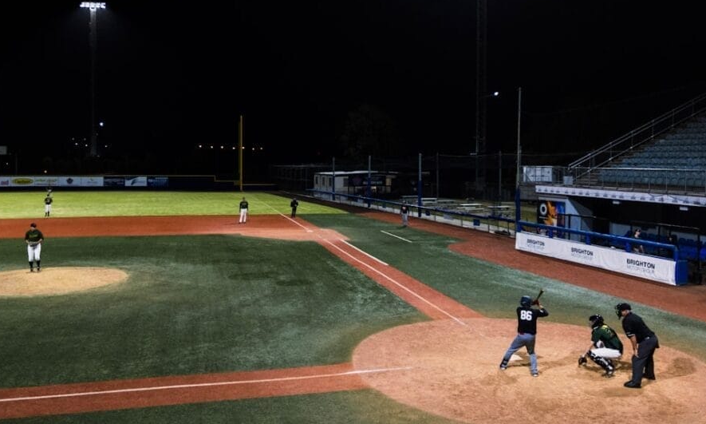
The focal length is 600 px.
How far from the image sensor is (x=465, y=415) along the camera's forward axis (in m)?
9.72

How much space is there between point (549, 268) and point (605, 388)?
45.4 feet

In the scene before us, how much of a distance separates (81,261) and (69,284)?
16.8 feet

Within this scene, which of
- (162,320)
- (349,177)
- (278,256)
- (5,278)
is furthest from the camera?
(349,177)

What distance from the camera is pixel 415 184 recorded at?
225 ft

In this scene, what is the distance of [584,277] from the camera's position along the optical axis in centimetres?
2250

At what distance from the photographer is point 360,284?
68.2ft

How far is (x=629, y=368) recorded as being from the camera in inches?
478

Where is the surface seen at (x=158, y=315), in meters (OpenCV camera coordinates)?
(-5.27, 2.81, 16.04)

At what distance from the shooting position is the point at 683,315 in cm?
1692

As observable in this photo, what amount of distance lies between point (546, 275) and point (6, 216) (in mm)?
38703

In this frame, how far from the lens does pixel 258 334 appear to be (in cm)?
1439

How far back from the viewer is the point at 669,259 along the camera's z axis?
21.5m

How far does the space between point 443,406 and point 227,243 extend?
21962 millimetres

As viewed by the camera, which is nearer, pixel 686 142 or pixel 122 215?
pixel 686 142

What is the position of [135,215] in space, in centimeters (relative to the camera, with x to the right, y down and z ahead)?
(-1669, 31, 4544)

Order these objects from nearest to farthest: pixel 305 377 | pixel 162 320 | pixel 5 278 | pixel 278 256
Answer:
pixel 305 377 → pixel 162 320 → pixel 5 278 → pixel 278 256

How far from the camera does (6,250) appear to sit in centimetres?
2755

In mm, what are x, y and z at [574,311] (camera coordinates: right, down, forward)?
(6356, 2862, 17299)

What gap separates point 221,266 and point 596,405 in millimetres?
16728

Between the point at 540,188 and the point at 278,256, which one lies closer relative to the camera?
the point at 278,256

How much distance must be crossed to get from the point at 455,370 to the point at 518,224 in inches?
773

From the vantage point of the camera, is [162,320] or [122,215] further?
[122,215]
